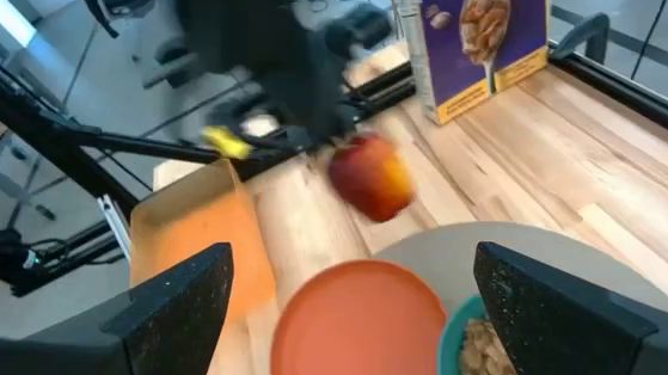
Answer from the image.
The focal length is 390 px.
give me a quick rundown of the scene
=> A wooden tabletop holds an orange-red plate, a teal-rimmed bowl of brownish food on a grey surface, an orange-lined open box and a purple and yellow box. A blurry dark robot arm or gripper is holding a red and yellow fruit above the table. Black metal framing and a grey floor are visible behind.
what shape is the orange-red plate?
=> Round
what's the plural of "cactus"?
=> Cacti or cactuses
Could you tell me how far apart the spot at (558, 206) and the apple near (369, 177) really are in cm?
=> Around 26.7 centimetres.
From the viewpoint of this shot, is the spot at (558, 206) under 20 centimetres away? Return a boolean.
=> False
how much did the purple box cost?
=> I can't tell its price from the photo.
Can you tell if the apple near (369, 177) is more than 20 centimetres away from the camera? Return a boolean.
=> True
